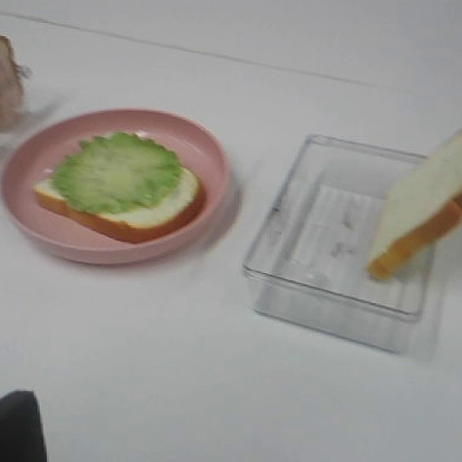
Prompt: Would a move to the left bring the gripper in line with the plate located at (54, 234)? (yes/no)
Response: yes

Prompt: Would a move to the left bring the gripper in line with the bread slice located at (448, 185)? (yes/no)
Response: no

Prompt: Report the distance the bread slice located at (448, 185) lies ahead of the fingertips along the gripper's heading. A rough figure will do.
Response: roughly 13 inches

